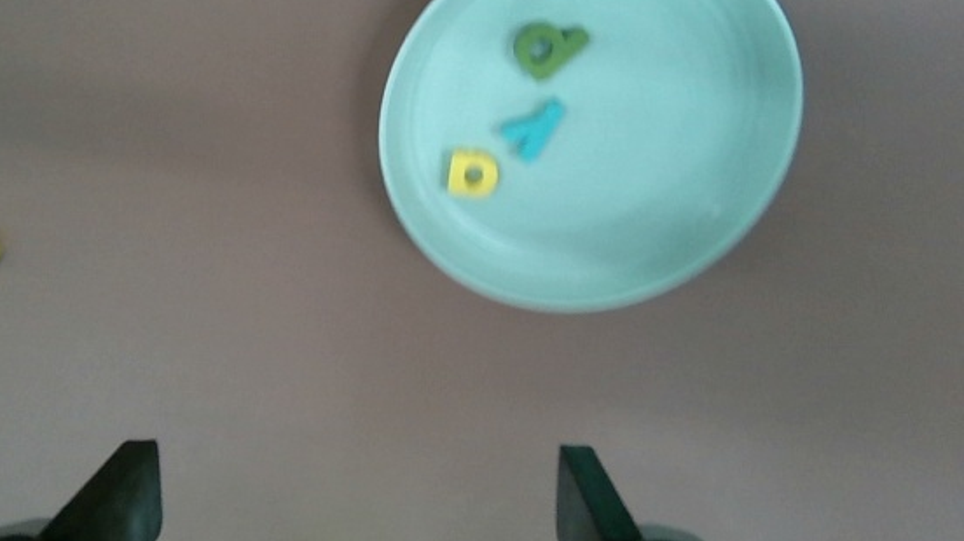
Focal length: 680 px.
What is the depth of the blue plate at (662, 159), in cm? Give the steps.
Physical span ≈ 19.6 cm
Opposite edges: (381, 114), (800, 114)
Span in the image = 800 - 381 = 419 px
Depth = focal length × physical span / span in the image = 680 × 19.6 / 419 = 31.8 cm
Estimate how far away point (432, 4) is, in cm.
29.2
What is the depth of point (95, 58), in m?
0.337
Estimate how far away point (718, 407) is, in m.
0.441
